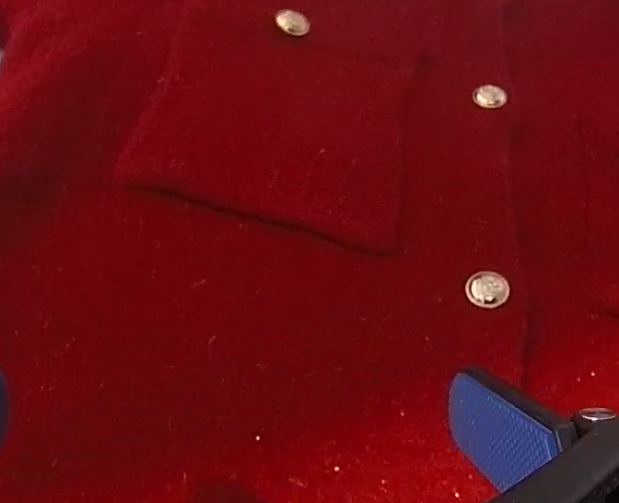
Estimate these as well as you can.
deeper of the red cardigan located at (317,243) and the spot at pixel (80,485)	The red cardigan located at (317,243)
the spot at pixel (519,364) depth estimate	26.0 cm
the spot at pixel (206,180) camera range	26.9 cm
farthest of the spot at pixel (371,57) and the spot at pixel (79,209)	The spot at pixel (371,57)
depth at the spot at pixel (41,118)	25.7 cm
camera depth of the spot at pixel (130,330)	23.2 cm
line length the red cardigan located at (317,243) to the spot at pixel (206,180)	5.0 cm
